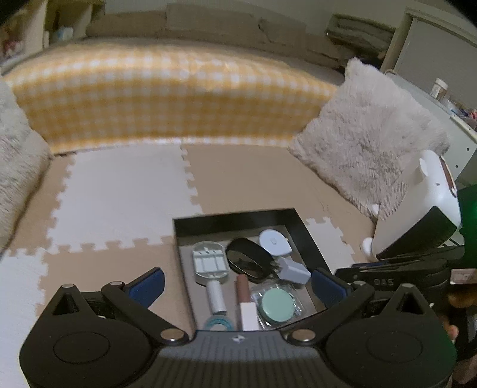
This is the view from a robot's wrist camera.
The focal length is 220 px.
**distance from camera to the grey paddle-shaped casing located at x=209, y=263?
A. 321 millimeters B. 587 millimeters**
A

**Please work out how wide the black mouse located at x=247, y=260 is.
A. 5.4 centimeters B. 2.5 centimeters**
A

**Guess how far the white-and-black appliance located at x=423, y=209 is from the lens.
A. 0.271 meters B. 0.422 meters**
A

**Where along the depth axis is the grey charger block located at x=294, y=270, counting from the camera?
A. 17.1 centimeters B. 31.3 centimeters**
B

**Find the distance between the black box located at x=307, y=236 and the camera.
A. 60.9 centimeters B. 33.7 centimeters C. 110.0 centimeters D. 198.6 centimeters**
B

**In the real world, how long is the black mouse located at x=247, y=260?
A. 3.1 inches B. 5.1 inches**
A

